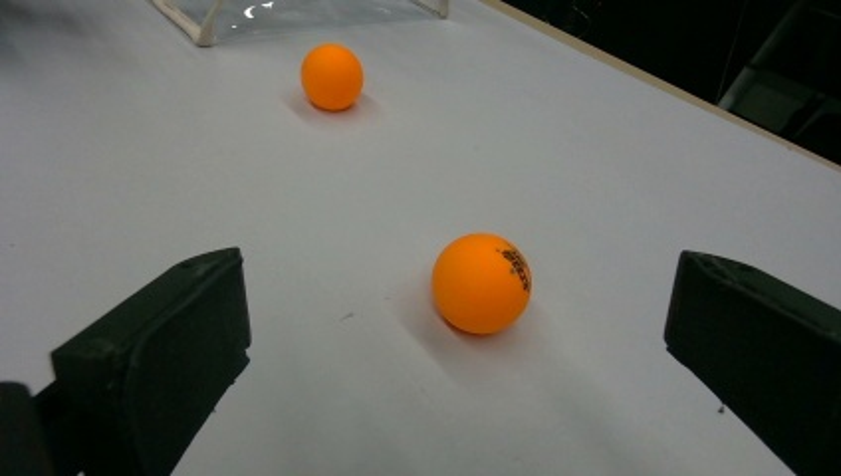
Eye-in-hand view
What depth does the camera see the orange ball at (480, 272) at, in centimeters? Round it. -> Close to 16 cm.
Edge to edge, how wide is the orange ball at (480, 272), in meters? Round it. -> I'd say 0.04 m.
